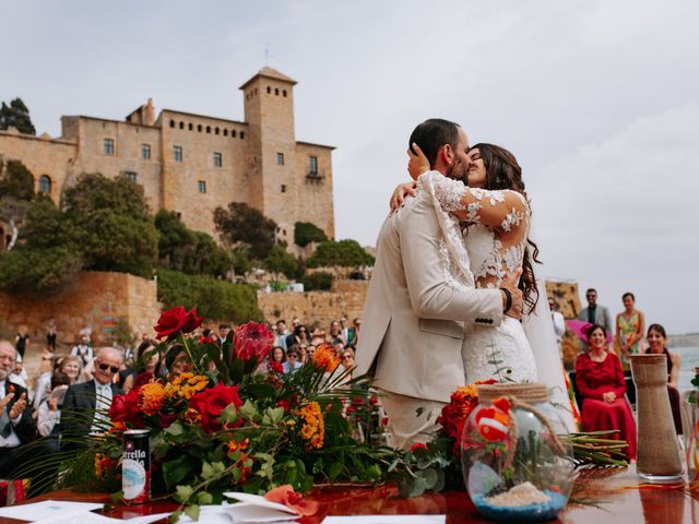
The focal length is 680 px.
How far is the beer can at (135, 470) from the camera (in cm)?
148.2
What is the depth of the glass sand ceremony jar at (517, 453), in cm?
122.3
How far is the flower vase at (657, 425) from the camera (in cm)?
157.1
